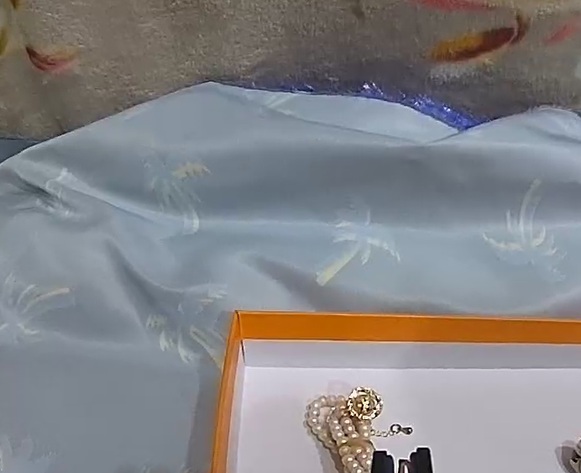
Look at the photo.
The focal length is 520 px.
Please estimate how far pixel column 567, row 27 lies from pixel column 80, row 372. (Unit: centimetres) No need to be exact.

around 31 cm

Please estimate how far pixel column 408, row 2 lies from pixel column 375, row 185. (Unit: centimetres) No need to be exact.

around 11 cm

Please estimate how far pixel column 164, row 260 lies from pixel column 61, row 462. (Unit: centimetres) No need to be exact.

around 11 cm

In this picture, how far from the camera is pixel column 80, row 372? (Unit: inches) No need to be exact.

around 8 in

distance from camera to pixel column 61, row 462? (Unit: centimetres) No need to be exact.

around 17 cm

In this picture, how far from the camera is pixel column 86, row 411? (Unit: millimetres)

around 192 mm

